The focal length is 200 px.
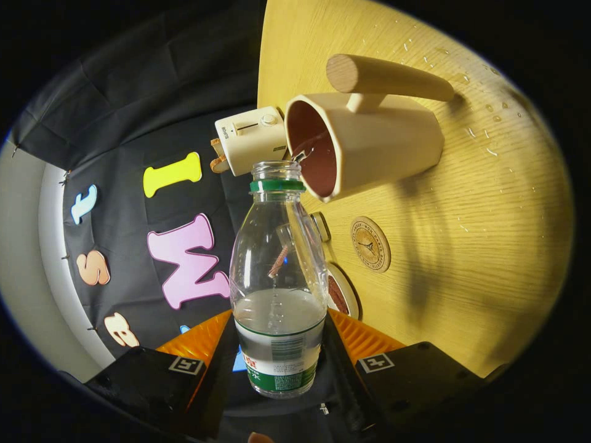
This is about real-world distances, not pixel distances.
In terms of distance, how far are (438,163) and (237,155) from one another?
38.8 cm

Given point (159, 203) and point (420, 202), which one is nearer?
point (420, 202)

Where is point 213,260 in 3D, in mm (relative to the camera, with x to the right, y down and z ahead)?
(-294, 160, 669)

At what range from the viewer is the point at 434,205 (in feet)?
0.53

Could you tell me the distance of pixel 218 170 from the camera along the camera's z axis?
0.49 meters

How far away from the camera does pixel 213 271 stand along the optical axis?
0.66 metres

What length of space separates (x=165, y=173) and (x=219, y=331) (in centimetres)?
87.8

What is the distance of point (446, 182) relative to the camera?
0.14 m

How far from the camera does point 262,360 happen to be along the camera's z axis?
95 mm

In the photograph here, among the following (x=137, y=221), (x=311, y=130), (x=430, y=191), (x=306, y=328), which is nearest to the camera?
(x=306, y=328)

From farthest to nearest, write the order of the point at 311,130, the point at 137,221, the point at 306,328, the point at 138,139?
the point at 138,139, the point at 137,221, the point at 311,130, the point at 306,328

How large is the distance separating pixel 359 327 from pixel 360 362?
4.4cm

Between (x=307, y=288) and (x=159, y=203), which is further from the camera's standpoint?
(x=159, y=203)

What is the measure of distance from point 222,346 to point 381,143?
0.520 feet

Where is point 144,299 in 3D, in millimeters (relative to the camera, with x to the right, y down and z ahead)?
(-638, 377, 615)

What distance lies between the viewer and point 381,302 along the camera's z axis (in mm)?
313

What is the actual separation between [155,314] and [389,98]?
988 mm

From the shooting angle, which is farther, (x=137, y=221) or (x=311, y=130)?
(x=137, y=221)

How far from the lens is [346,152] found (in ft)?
0.31

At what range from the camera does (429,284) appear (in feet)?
0.63

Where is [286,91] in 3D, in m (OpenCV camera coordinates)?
(-0.014, -0.319, 0.344)

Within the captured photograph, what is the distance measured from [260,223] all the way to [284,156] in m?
0.45

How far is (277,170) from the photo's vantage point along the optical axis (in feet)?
0.35
